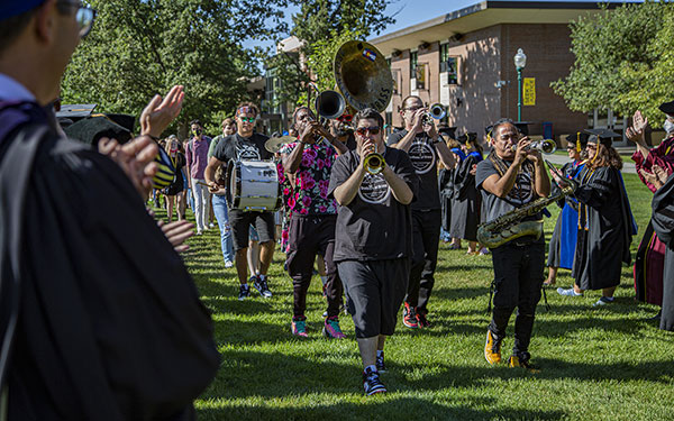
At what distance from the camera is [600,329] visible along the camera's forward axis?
22.9 feet

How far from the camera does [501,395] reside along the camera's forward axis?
509 centimetres

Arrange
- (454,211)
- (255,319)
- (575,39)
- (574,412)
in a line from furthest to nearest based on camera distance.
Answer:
(575,39), (454,211), (255,319), (574,412)

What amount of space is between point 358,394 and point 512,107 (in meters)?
36.1

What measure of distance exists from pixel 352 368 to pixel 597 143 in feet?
14.2

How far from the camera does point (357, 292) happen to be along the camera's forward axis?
5141 mm

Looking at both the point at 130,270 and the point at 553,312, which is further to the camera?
the point at 553,312

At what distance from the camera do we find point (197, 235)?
14.8 metres

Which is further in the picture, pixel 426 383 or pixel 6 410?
pixel 426 383

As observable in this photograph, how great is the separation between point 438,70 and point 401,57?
16.9 ft

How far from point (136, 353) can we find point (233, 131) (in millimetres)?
8426

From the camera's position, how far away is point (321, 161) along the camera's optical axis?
6.83 meters

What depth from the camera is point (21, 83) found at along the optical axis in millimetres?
1531

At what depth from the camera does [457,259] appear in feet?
37.3

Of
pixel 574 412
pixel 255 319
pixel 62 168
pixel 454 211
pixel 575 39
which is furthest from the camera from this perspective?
pixel 575 39

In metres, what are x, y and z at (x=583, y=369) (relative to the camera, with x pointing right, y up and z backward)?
(2.16, -1.40, -5.75)

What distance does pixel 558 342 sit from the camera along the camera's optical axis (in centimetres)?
652

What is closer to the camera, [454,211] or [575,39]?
[454,211]

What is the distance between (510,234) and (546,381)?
4.10 ft

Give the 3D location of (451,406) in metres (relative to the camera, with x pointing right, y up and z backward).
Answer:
(0.85, -1.47, -4.88)

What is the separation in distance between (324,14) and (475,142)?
23.7 meters

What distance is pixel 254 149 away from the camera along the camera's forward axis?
8164 millimetres

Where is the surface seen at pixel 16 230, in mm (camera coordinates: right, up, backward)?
(-668, -42, -1362)
